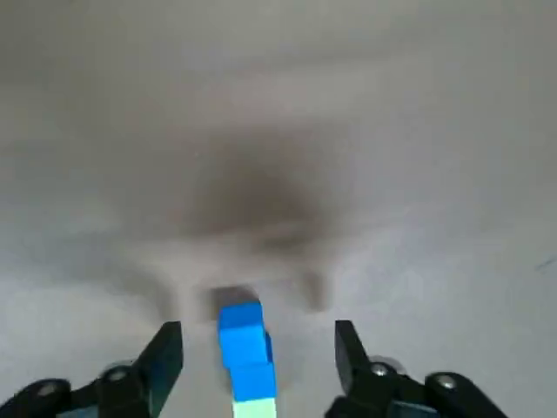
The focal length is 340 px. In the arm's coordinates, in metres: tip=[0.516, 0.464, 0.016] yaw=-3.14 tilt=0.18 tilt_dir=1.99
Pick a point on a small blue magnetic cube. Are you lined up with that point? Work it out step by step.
Small blue magnetic cube: pixel (254, 382)
Spot straight below the gripper: (261, 328)
Offset right in the image ≈ -0.004 m
Offset up in the image ≈ -0.016 m
Image right, in the arm's axes = (cos(yaw), sin(yaw)) = (cos(-3.14), sin(-3.14)) = (-1.000, -0.002)
Image up, in the arm's axes = (-sin(yaw), cos(yaw)) = (0.002, -1.000)
Move = offset right × image right + offset up × image up = -0.004 × (-1.000, -0.002) + (-0.016) × (0.002, -1.000) = (0.004, 0.016) m
New position = tip + move = (0.516, 0.464) + (0.004, 0.016) = (0.520, 0.480) m
Length of the move = √(0.004² + 0.016²) = 0.016 m
Lined up (within 0.02 m)? 0.016 < 0.02, so yes
